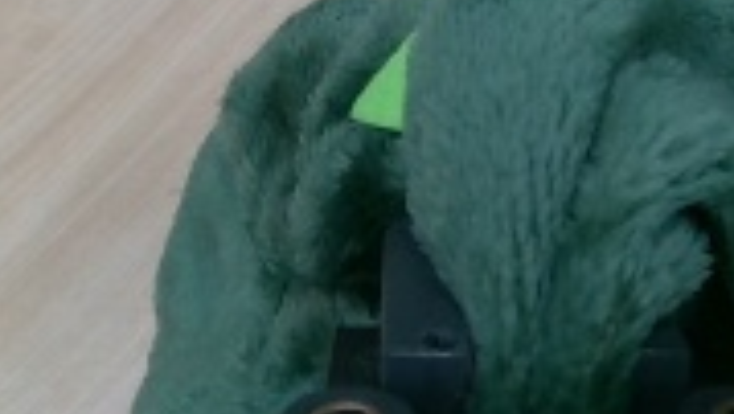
<question>What's the distance from my viewpoint to the spot at pixel column 198, row 411, in centimetres? Round it. Just the number.</question>
<answer>14</answer>
<question>Which of the spot at pixel column 342, row 202 or the spot at pixel column 469, row 309 is the shorter distance from the camera?</question>
<answer>spot at pixel column 469, row 309</answer>
<question>Camera distance of the spot at pixel column 88, row 125, in centimetres? Round it. Just the number.</question>
<answer>28</answer>
<question>Depth to the spot at pixel column 375, row 288, please. I need it in centimetres. Round it. Just the number.</question>
<answer>11</answer>
